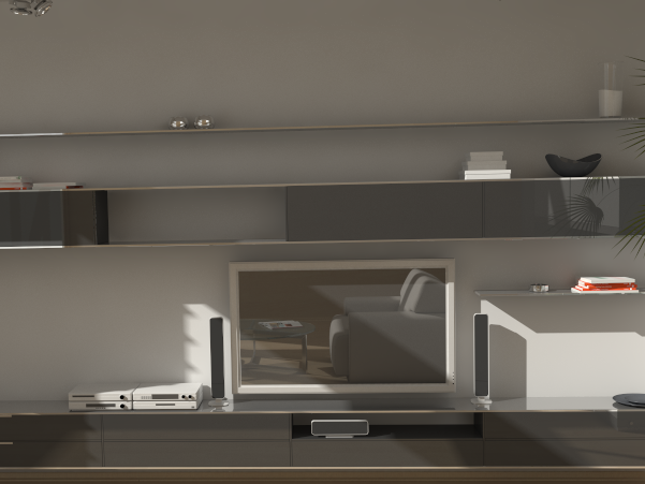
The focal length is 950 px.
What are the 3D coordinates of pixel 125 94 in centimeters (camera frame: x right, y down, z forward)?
(-109, -81, 522)

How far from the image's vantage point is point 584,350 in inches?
209

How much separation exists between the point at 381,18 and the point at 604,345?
7.05 feet

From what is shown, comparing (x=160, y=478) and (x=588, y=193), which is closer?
(x=588, y=193)

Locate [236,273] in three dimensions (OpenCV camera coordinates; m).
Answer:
(-0.47, 0.17, 5.19)

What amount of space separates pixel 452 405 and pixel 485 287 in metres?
0.67

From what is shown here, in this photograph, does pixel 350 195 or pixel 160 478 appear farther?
pixel 160 478

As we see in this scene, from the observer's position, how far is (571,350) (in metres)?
5.31

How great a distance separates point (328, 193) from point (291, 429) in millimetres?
1263

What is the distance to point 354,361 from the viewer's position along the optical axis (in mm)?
5219

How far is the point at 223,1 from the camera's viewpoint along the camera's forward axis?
5.19 metres

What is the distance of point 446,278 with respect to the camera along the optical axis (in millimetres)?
5195

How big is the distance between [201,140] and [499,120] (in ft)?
5.32

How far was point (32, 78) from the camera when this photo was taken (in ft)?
17.1

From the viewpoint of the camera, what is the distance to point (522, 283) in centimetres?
529

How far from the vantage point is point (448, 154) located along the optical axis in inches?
206

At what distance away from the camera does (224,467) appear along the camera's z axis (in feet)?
16.5

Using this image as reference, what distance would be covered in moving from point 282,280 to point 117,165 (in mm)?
1120

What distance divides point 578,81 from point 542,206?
769mm

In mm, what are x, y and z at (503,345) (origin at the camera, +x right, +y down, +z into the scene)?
(993, 567, 5304)
